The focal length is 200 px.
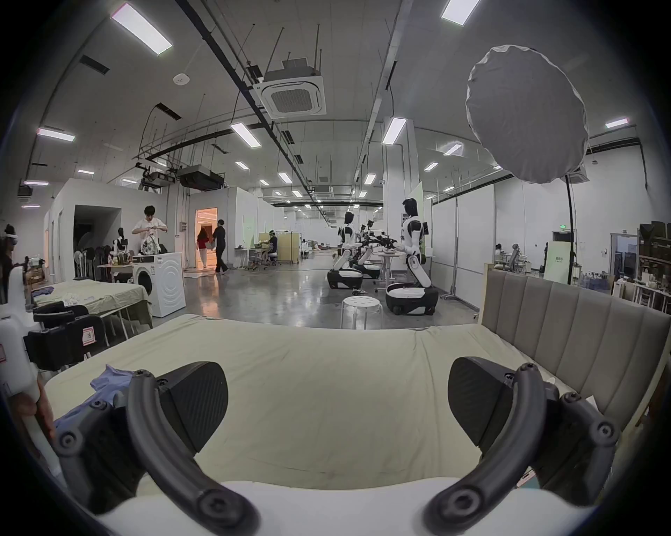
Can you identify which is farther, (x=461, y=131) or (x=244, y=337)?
(x=461, y=131)

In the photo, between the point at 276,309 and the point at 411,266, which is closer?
the point at 411,266

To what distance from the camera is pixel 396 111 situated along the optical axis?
4880 mm

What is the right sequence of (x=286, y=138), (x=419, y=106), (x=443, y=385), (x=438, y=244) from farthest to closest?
(x=286, y=138)
(x=419, y=106)
(x=438, y=244)
(x=443, y=385)

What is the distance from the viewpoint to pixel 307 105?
2592 mm

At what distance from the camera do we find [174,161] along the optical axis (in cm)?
510.8

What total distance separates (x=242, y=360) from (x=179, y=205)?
8.136 m

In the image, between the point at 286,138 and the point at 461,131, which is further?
the point at 286,138

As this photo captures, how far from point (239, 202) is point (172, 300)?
563.6 centimetres

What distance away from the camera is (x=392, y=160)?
18.898 ft

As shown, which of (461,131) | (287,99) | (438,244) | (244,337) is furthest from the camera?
(461,131)

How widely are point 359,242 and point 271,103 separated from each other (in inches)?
123.80

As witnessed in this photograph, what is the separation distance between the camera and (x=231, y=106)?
374.3cm

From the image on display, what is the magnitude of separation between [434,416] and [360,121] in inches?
304.03

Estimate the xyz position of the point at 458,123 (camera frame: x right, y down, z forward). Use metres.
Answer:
(4.181, -4.939, 4.711)

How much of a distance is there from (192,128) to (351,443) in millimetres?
7811

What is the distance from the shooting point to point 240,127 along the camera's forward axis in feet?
10.406

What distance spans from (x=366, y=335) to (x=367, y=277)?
4206 millimetres

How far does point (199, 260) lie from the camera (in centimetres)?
667.3

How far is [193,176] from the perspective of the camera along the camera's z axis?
5082 millimetres

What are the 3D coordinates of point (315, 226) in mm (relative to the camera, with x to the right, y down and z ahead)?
(-825, -1715, 7952)

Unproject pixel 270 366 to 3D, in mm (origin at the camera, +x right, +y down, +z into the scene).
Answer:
(-249, 378, 681)

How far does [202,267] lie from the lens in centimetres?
663.1
